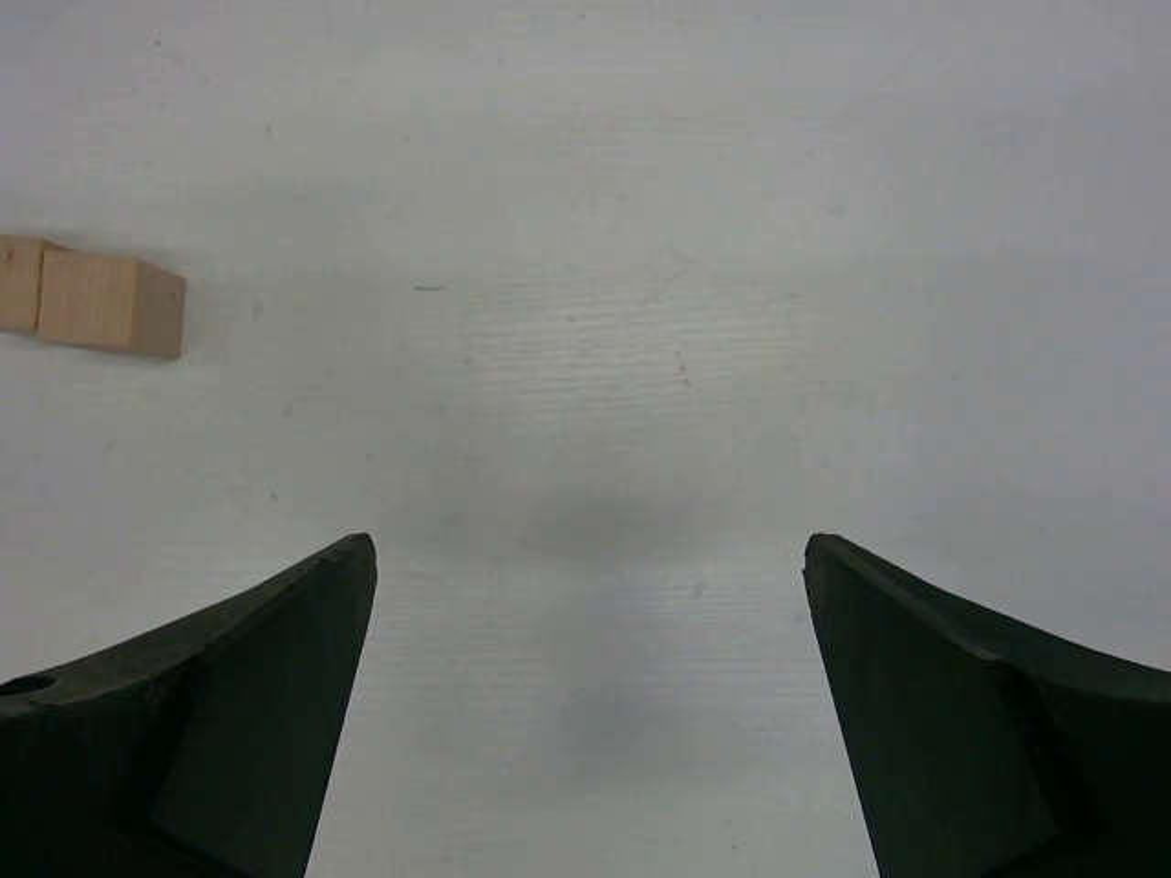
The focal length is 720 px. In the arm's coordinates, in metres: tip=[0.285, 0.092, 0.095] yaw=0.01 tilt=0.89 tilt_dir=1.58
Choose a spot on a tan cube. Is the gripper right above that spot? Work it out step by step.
Tan cube: at (107, 302)
Going straight down, the gripper lands at: (595, 505)
Gap right in the image ≈ -0.155 m
Gap up in the image ≈ 0.065 m
Image right, in the arm's axes = (cos(yaw), sin(yaw)) = (cos(0.01), sin(0.01)) = (1.000, 0.010)
Image up, in the arm's axes = (-sin(yaw), cos(yaw)) = (-0.010, 1.000)
Move = gap right * image right + gap up * image up = -0.155 * (1.000, 0.010) + 0.065 * (-0.010, 1.000) = (-0.156, 0.063) m
Target = tip + move = (0.285, 0.092) + (-0.156, 0.063) = (0.129, 0.155) m
Length of the move = sqrt((-0.156)^2 + 0.063^2) = 0.168 m
Lined up (within 0.02 m)? 0.168 >= 0.02, so no
